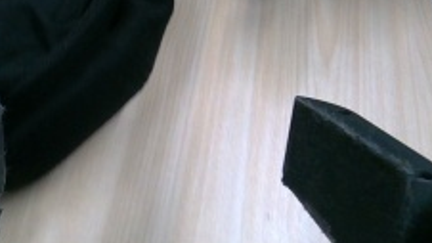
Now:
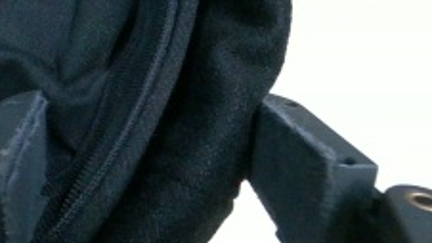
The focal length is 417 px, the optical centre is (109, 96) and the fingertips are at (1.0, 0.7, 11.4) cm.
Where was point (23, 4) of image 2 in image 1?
out of view
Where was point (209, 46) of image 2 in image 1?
out of view
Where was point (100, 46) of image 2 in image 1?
[77, 6]
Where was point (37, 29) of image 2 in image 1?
out of view
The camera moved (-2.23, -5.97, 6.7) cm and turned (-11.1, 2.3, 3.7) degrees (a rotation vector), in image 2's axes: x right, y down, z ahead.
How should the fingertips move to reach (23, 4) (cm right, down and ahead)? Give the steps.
Same point in image 1: out of view, so can't triangulate
Depth ≈ 10.4 cm
Right of the camera = (x - centre x) · depth / focal length = (23 - 109) · 10.4 / 417 = -2.1 cm
Down from the camera = (y - centre y) · depth / focal length = (4 - 96) · 10.4 / 417 = -2.3 cm
From the fingertips = (right, down, depth) - fingertips = (-2.1, -2.3, 10.4) - (1.0, 0.7, 11.4) = (-3.1, -3.0, -1.0) cm
Between the fingers? no
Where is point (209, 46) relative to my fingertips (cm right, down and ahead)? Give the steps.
Same point in image 1: out of view, so can't triangulate
Depth ≈ 9.6 cm
Right of the camera = (x - centre x) · depth / focal length = (209 - 109) · 9.6 / 417 = 2.3 cm
Down from the camera = (y - centre y) · depth / focal length = (46 - 96) · 9.6 / 417 = -1.2 cm
From the fingertips = (right, down, depth) - fingertips = (2.3, -1.2, 9.6) - (1.0, 0.7, 11.4) = (1.3, -1.9, -1.8) cm
Between the fingers? no
